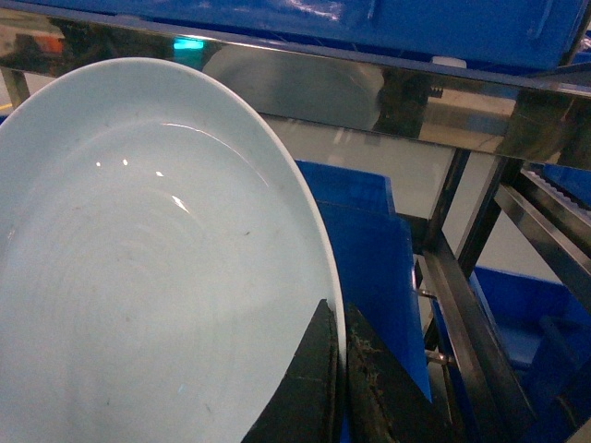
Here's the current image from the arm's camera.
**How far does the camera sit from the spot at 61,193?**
14.8 centimeters

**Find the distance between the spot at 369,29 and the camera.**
24.2 centimeters

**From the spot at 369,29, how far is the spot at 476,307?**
62.0 centimeters

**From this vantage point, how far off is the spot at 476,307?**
71.2 centimeters

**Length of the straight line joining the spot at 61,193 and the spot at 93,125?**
3.1 centimeters

